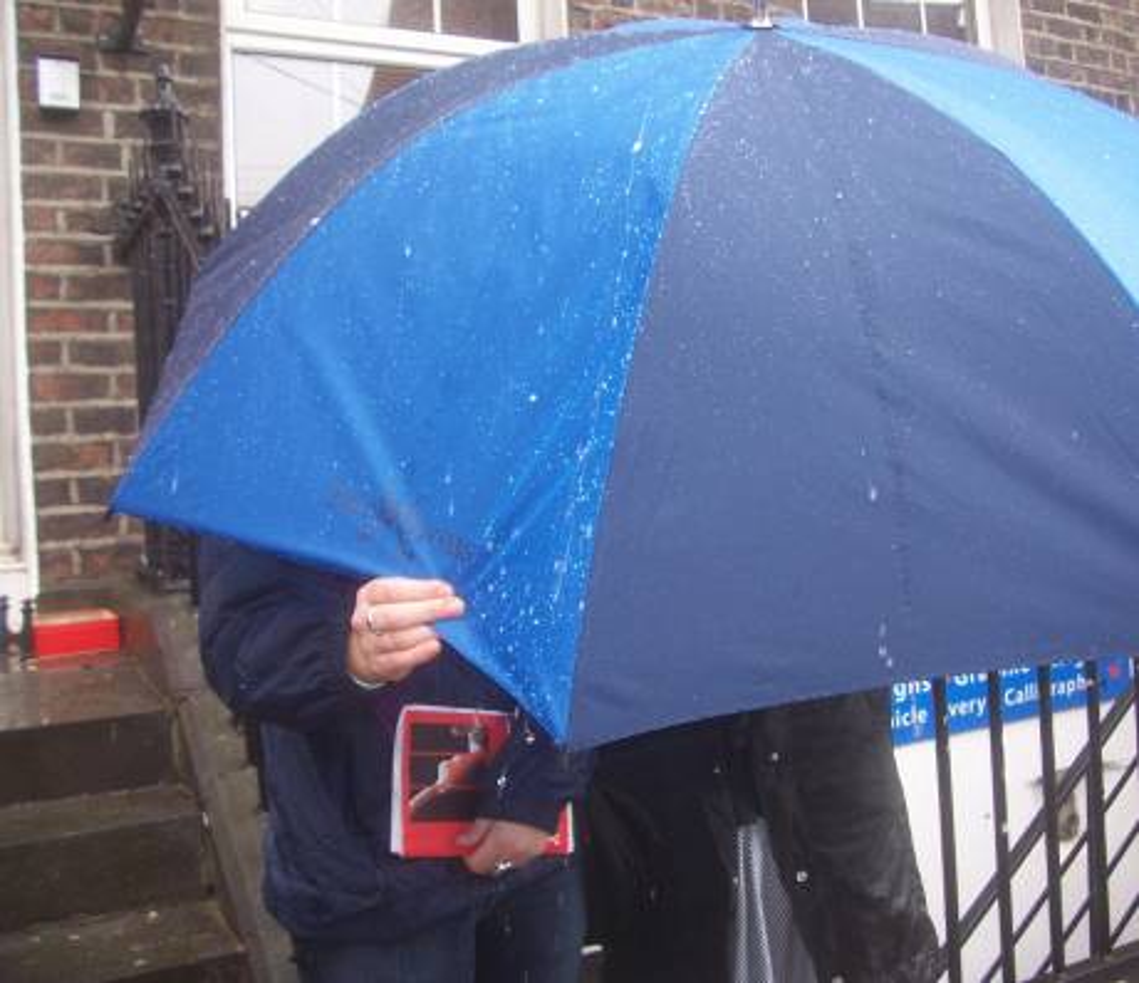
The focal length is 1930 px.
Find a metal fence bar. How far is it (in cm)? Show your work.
Position in the image: (1051, 820)
Endpoints: (1043, 667), (1058, 971)
Span in the image = sqrt((1058 - 1043)^2 + (971 - 667)^2) = 304 px
Physical span: about 55.2 cm
Depth = focal length * physical span / span in the image = 1930 * 55.2 / 304 = 350.4 cm
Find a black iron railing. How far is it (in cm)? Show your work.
Position in the image: (164, 271)
Endpoints: (159, 583), (164, 73)
Span in the image = sqrt((164 - 159)^2 + (583 - 73)^2) = 510 px
Physical span: about 113.8 cm
Depth = focal length * physical span / span in the image = 1930 * 113.8 / 510 = 430.7 cm
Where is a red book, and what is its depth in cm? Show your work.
Position in the image: (446, 778)
Endpoints: (432, 706), (461, 853)
Span in the image = sqrt((461 - 432)^2 + (853 - 706)^2) = 150 px
Physical span: about 19.4 cm
Depth = focal length * physical span / span in the image = 1930 * 19.4 / 150 = 249.6 cm
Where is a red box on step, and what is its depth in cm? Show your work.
Position in the image: (75, 632)
Endpoints: (33, 635), (120, 630)
Span in the image = sqrt((120 - 33)^2 + (635 - 630)^2) = 87 px
Physical span: about 20.6 cm
Depth = focal length * physical span / span in the image = 1930 * 20.6 / 87 = 457.0 cm
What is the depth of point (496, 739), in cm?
254.6
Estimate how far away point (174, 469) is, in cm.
240.1
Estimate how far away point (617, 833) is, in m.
2.816
